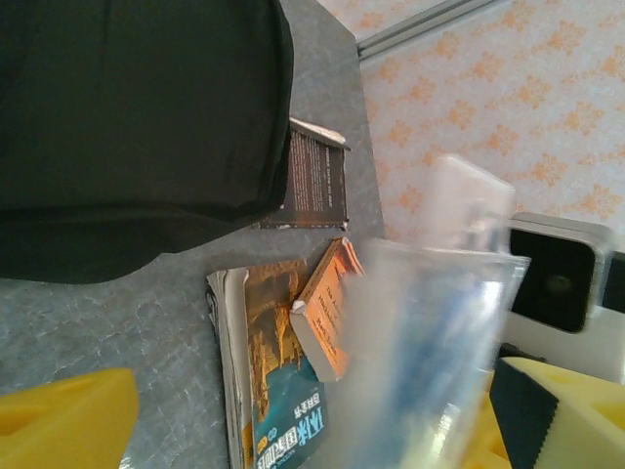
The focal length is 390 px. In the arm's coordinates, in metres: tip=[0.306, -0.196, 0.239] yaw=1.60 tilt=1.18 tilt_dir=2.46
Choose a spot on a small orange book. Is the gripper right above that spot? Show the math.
Small orange book: pixel (328, 313)
Where the gripper would land: left of the image
Error right in the image ≈ 0.325 m
Error up in the image ≈ 0.064 m
Image right, in the arm's axes = (cos(yaw), sin(yaw)) = (cos(1.60), sin(1.60)) = (-0.029, 1.000)
Image up, in the arm's axes = (-sin(yaw), cos(yaw)) = (-1.000, -0.029)
Move = error right * image right + error up * image up = 0.325 * (-0.029, 1.000) + 0.064 * (-1.000, -0.029) = (-0.073, 0.323) m
New position = tip + move = (0.306, -0.196) + (-0.073, 0.323) = (0.233, 0.127) m
Length of the move = sqrt((-0.073)^2 + 0.323^2) = 0.331 m
Lined up (within 0.02 m)? 0.331 >= 0.02, so no
